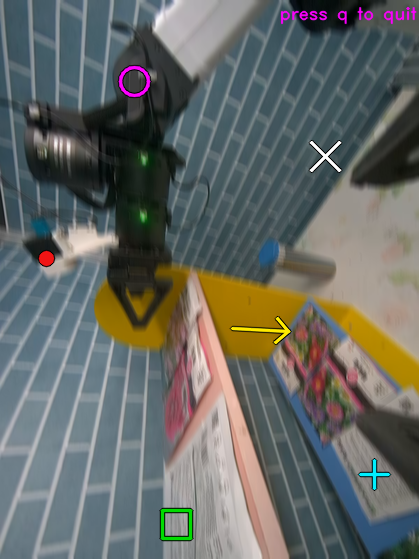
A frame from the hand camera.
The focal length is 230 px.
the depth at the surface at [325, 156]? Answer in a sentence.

The camera's distance to the surface at [325, 156] comes out to 29.3 inches.

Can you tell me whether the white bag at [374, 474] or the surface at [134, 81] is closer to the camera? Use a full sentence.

Of the white bag at [374, 474] and the surface at [134, 81], nearest the camera position is the surface at [134, 81].

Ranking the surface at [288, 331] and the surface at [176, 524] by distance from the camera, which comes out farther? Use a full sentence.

Of the surface at [288, 331] and the surface at [176, 524], the one sitting further away is the surface at [288, 331].

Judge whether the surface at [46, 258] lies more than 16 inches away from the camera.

no

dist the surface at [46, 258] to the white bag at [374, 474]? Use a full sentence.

The distance separating the surface at [46, 258] and the white bag at [374, 474] is roughly 19.3 inches.

